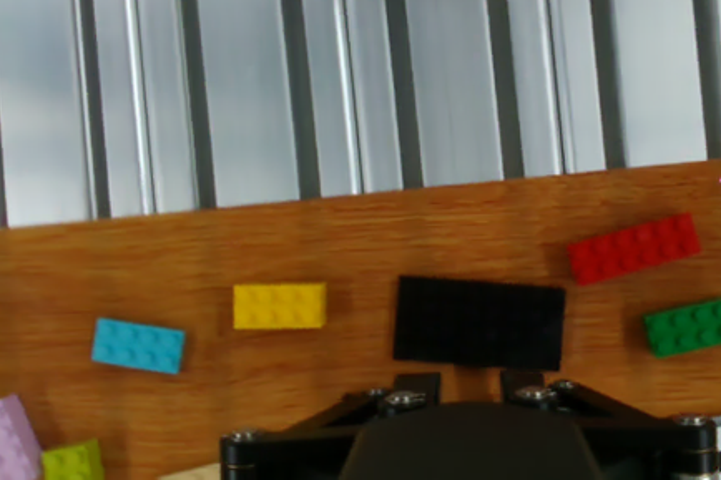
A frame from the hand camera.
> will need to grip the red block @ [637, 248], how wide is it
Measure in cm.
1.6 cm
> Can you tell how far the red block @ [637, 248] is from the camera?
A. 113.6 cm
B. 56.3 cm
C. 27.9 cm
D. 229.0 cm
C
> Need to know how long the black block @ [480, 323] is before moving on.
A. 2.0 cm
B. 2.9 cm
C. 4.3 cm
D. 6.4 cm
D
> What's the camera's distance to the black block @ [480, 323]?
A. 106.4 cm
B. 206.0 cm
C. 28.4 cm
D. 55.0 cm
C
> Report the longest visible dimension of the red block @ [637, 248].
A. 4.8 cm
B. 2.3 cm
A
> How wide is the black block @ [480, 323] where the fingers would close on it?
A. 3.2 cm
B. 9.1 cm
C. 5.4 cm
A
